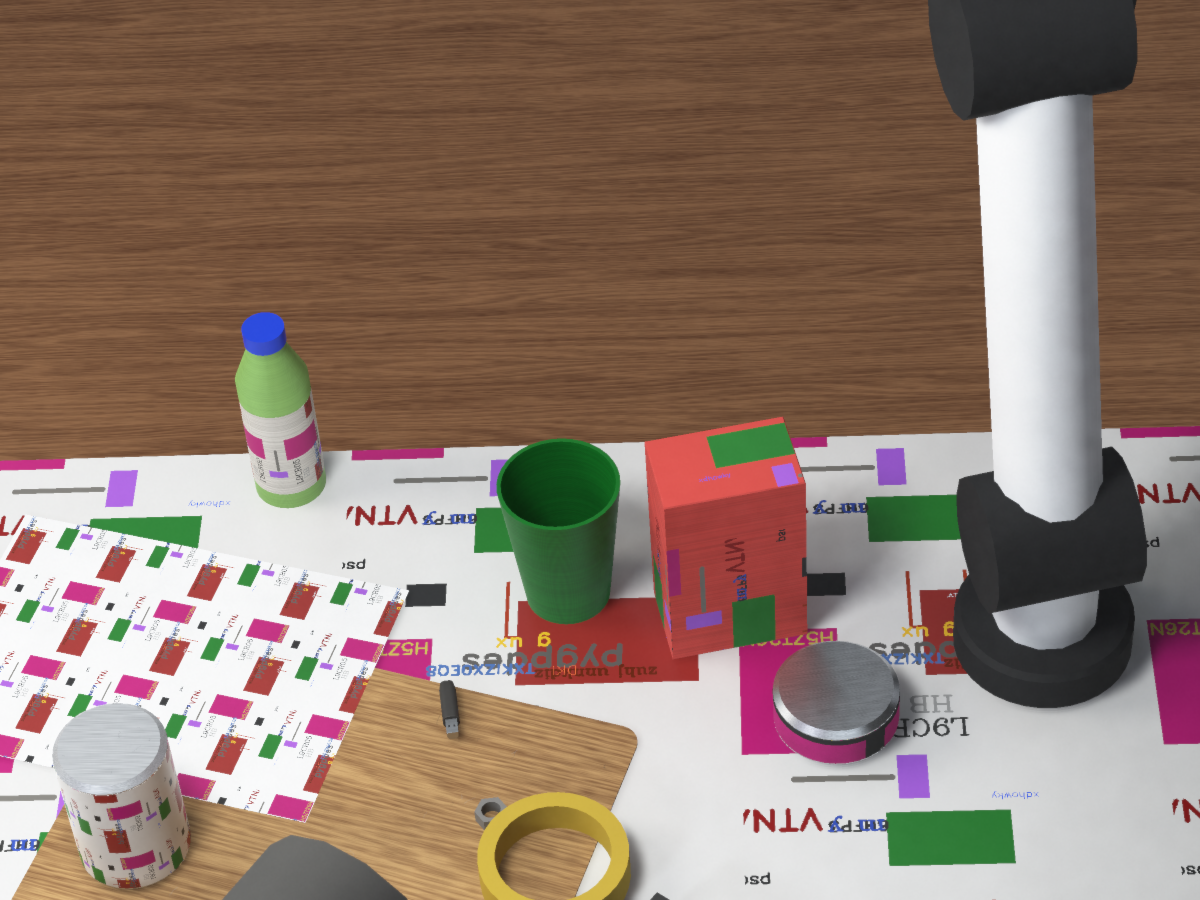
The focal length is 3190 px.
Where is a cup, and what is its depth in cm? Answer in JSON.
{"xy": [562, 525], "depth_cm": 224.8}
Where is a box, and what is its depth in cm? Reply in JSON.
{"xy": [728, 536], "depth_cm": 212.6}
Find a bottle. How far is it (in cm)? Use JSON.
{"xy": [278, 416], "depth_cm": 225.4}
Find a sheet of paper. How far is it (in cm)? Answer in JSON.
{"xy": [188, 656], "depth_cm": 223.0}
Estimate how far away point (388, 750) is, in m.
2.164
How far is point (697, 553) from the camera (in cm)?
213.2
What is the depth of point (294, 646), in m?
2.231
